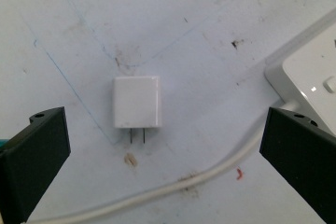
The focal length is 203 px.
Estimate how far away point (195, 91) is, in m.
0.21
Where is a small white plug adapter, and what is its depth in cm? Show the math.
Position in the image: (136, 101)
Opposite edges: (137, 76), (137, 127)
Span in the image = 127 - 76 = 51 px
Physical span: about 4.8 cm
Distance from the camera = focal length * physical span / span in the image = 203 * 4.8 / 51 = 19.1 cm
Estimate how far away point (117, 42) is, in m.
0.22
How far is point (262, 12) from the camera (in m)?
0.22
